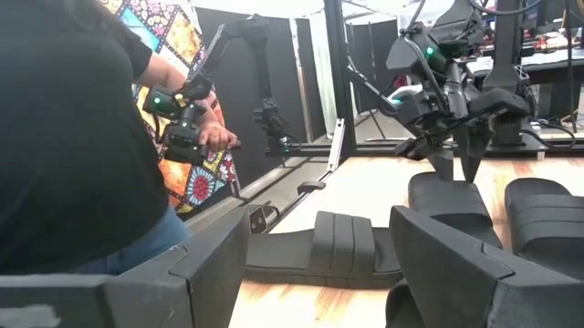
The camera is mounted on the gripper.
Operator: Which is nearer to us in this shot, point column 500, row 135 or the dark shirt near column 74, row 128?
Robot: dark shirt near column 74, row 128
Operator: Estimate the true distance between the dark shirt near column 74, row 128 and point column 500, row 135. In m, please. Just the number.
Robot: 0.803
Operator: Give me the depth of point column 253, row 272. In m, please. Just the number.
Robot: 0.382
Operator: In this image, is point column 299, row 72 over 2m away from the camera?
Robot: yes
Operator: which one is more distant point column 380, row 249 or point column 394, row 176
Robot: point column 394, row 176
